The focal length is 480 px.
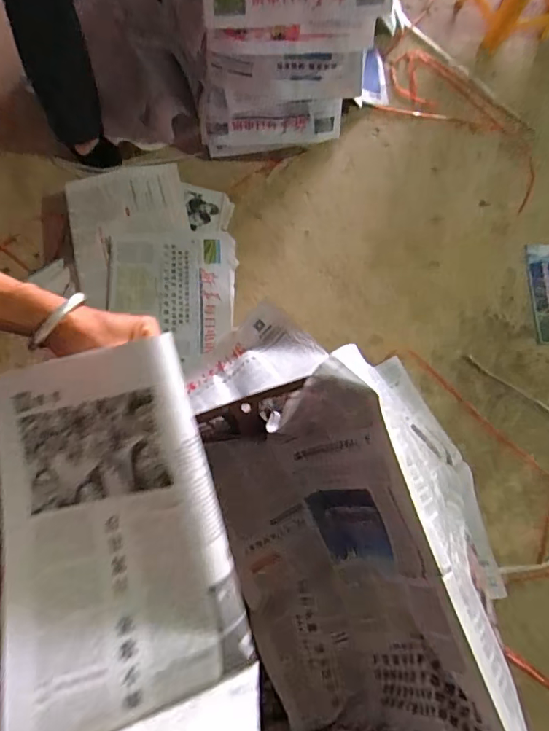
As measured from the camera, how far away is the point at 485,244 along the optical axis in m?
1.229

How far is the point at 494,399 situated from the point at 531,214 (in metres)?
0.503

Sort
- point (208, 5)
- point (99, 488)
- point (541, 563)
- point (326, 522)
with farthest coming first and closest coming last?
point (541, 563), point (208, 5), point (326, 522), point (99, 488)

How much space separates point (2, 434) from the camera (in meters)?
0.404

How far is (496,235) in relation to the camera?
123.0 centimetres

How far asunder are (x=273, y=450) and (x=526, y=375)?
0.739 m

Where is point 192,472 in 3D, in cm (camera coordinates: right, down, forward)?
(-6.6, 8.1, 39.1)

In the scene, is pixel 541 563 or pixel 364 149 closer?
pixel 541 563

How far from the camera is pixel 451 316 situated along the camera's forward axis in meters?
1.197

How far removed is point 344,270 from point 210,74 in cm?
57.3

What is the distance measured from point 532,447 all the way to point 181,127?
44.93 inches

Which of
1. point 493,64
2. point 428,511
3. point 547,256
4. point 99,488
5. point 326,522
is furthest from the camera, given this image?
point 493,64

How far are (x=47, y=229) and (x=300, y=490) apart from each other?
907 millimetres

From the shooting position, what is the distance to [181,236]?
3.519 ft

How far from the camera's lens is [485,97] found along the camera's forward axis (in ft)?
4.147

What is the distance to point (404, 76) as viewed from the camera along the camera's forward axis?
1.307m

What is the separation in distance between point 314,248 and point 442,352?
1.317 feet

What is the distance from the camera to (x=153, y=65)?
3.920ft

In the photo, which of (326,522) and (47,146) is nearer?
(326,522)

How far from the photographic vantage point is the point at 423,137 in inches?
49.61

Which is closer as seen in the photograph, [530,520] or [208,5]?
[208,5]

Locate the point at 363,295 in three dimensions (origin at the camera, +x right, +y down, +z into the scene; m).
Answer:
(0.219, -0.182, 1.192)

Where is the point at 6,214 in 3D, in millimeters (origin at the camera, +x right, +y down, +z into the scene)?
(-695, -394, 1173)
